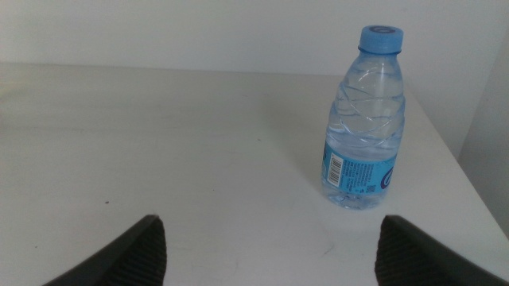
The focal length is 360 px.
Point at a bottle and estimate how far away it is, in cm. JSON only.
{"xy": [367, 115], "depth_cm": 29.4}
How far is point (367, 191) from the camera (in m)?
0.32
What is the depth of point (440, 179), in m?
0.39
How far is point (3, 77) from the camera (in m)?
0.59
